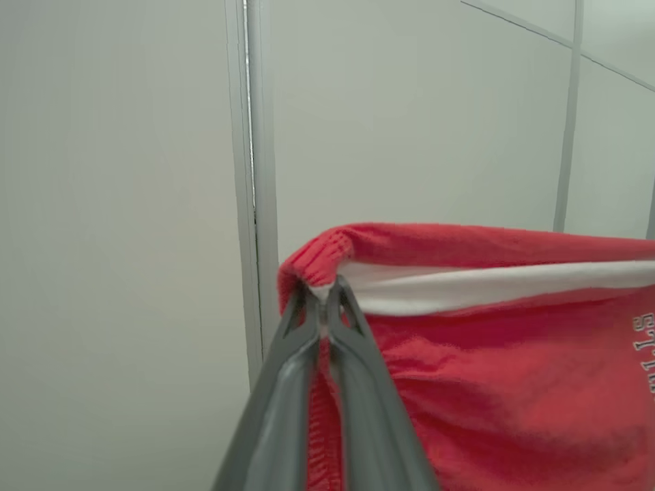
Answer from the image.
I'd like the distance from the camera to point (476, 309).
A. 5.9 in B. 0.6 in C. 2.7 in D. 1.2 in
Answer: A
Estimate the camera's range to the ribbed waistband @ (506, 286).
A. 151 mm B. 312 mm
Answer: A
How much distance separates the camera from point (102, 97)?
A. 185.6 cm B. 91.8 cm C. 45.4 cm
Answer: C
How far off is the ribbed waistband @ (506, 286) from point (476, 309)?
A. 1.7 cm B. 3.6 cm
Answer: A
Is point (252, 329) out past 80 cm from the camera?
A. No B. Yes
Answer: A
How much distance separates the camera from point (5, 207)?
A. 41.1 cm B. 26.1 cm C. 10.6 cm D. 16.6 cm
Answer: A
